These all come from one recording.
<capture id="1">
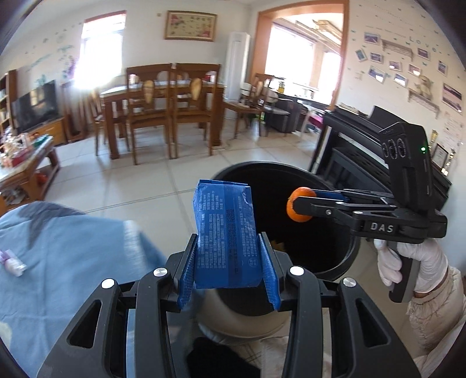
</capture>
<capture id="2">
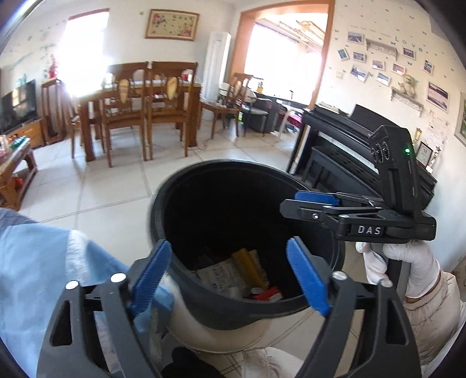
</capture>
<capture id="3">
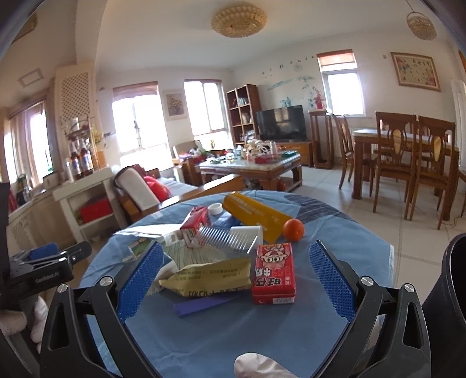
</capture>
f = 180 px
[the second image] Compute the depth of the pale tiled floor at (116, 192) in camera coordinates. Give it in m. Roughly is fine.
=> 1.3 m
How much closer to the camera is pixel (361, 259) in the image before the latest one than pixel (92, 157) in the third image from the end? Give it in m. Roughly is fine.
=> 0.7 m
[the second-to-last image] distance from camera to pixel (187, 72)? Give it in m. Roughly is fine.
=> 1.5 m
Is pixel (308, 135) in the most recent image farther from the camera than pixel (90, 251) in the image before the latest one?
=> Yes
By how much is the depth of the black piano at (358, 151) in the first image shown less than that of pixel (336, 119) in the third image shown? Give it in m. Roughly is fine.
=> 0.5 m
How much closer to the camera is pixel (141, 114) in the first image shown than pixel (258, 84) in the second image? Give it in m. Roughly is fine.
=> 1.2 m
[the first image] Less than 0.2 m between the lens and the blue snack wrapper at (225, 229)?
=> Yes
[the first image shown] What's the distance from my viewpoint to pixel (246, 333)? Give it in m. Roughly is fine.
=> 0.3 m
